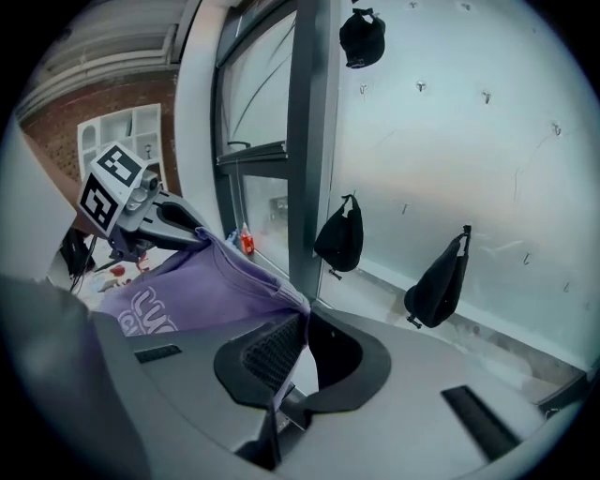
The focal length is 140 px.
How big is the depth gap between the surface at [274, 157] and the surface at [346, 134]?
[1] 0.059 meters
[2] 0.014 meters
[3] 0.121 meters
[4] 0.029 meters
3
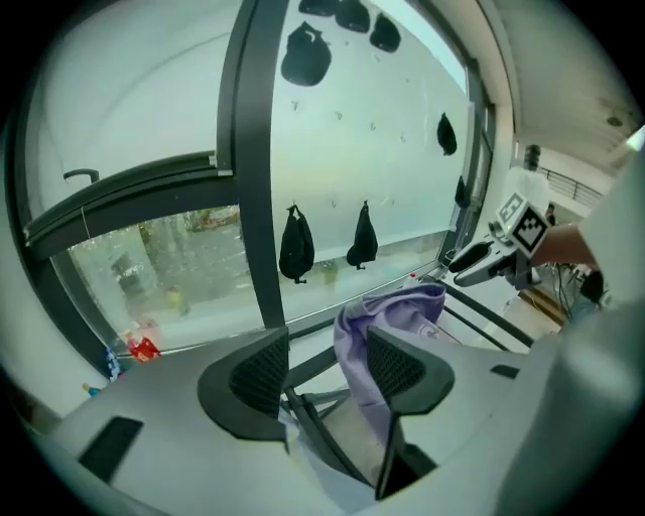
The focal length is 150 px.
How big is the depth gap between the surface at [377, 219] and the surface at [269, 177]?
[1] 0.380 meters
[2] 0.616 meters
1
